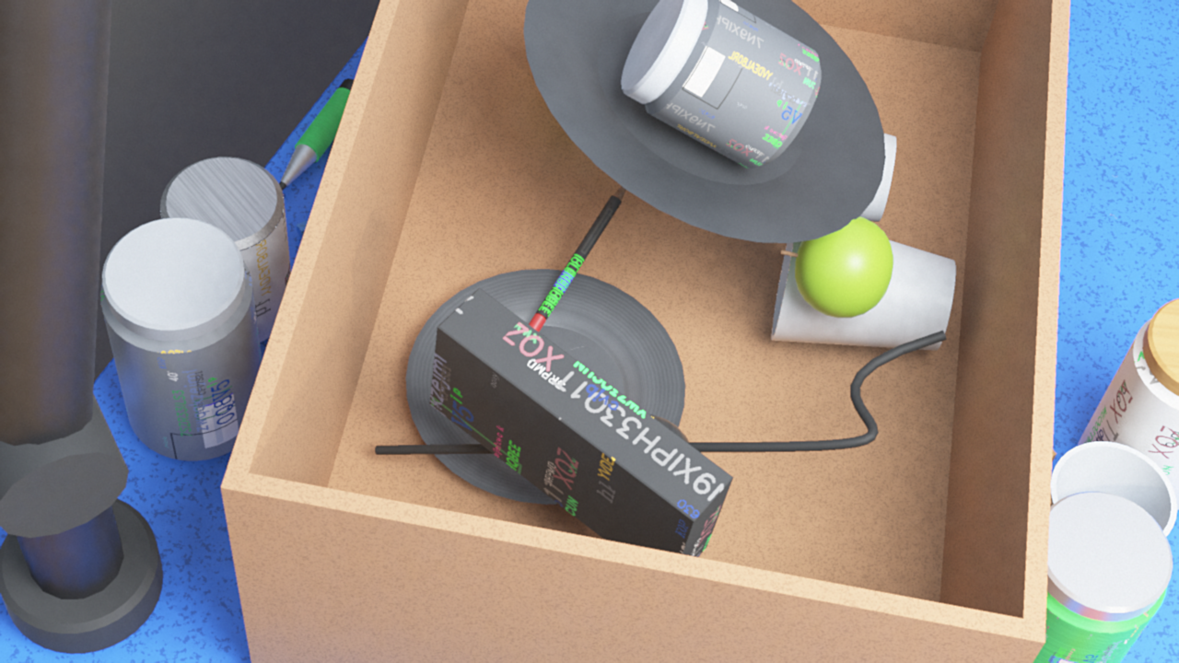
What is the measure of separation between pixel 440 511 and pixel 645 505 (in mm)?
150

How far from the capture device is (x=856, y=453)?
121.5 cm

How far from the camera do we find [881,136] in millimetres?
1210

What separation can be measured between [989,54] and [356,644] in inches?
25.39

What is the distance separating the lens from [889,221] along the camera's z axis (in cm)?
132.4

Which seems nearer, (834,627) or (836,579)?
(834,627)

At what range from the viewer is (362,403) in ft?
3.970

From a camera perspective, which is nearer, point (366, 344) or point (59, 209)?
point (59, 209)

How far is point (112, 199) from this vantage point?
60.60 inches

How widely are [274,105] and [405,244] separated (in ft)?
1.718

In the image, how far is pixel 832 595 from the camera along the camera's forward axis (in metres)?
0.914

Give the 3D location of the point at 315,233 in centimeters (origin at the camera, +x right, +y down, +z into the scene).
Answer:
(-14.5, -5.2, 101.3)

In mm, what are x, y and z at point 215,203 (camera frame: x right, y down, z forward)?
(-226, -78, 1157)

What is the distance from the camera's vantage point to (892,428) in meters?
1.228

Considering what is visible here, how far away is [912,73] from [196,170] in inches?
21.20

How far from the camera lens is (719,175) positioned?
114.3 centimetres

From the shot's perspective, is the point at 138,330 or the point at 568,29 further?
the point at 568,29
